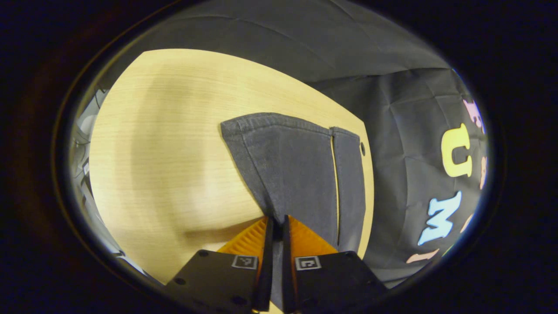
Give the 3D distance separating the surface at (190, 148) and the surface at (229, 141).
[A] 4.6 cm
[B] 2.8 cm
[A]
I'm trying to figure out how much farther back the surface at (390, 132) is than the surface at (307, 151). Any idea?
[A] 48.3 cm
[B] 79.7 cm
[A]
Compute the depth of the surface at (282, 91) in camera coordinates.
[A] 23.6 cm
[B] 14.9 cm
[A]
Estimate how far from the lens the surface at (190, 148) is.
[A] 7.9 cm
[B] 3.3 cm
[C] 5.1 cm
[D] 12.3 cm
[D]
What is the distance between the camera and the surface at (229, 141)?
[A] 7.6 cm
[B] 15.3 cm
[B]
